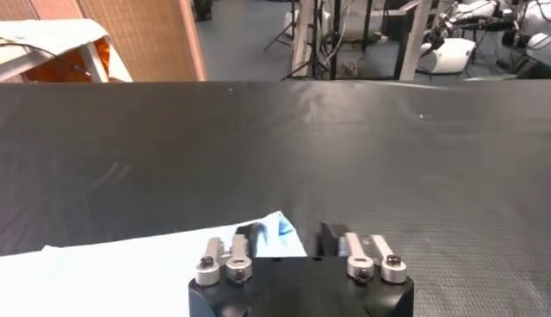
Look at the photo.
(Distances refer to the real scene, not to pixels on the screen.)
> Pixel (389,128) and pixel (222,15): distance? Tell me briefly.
Roughly 5218 millimeters.
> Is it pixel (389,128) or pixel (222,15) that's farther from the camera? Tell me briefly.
Pixel (222,15) sits farther back.
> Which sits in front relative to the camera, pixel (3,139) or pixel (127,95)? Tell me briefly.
Going with pixel (3,139).
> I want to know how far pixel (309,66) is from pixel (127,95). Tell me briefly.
About 2034 millimeters, straight-line.
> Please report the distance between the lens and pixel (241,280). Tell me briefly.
Maybe 147 millimeters.
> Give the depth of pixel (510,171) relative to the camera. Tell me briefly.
I'd say 285 millimeters.
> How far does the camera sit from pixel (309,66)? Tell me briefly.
Pixel (309,66) sits about 2320 millimeters away.
